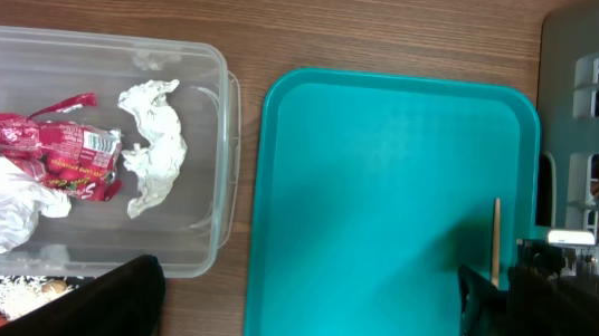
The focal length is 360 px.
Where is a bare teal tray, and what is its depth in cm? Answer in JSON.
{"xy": [395, 152], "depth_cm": 40.1}
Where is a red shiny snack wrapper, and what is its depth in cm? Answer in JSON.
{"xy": [64, 152], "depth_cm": 34.7}
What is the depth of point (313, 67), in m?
0.38
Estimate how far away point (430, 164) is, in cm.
40.4
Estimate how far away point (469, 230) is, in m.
0.41
